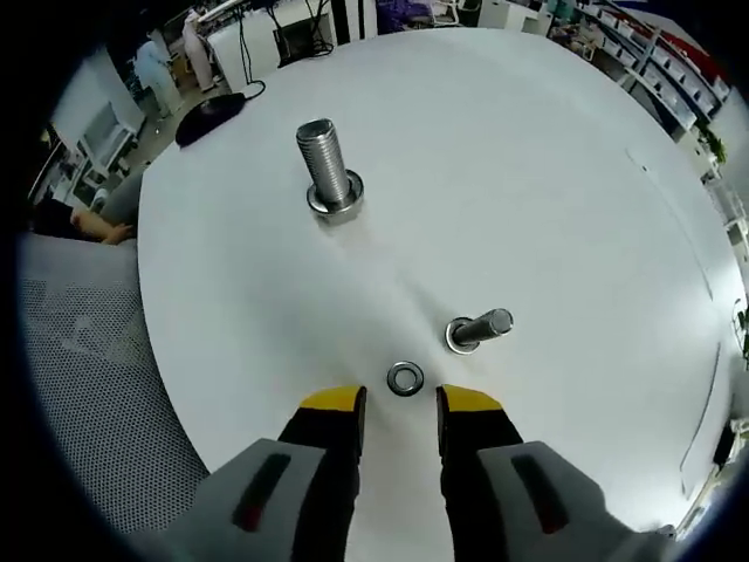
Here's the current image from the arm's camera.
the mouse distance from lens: 203 mm
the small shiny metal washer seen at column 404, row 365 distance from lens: 135 mm
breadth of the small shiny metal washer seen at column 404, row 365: 21 mm
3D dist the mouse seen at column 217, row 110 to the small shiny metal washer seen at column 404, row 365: 360 mm
